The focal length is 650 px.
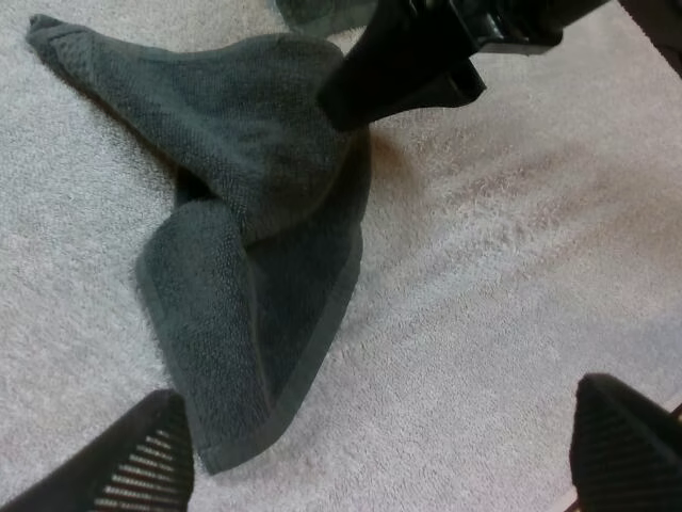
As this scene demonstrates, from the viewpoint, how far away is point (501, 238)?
0.467 meters

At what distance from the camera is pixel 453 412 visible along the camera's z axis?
1.289 feet

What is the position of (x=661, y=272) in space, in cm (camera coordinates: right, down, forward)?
(24.0, 0.3, 51.4)

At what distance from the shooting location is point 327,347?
0.379 m

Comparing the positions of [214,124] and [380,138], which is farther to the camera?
[380,138]

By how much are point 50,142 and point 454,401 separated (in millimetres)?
279

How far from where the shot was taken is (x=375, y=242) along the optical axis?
42.5 cm

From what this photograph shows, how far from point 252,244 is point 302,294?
1.67 inches

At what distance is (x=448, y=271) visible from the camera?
0.437 metres

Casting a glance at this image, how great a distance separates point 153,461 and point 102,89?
0.349 metres

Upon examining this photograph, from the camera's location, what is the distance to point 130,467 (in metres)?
0.077

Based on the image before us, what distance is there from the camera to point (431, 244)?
442 mm

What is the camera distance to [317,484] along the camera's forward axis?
344 mm

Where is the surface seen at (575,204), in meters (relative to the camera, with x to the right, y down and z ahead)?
(0.173, -0.050, 0.512)

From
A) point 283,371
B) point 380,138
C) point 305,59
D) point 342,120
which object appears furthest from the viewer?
point 380,138

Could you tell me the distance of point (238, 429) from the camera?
0.340 metres

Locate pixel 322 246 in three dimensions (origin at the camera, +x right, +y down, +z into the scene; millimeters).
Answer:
(-21, -13, 406)

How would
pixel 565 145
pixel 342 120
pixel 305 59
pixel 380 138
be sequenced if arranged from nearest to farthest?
1. pixel 342 120
2. pixel 305 59
3. pixel 380 138
4. pixel 565 145

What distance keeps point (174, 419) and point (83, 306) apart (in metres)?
0.272

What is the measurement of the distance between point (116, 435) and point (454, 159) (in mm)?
429

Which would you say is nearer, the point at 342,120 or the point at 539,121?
the point at 342,120

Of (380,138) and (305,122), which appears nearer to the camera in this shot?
(305,122)

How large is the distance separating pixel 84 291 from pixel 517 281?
27.9 cm
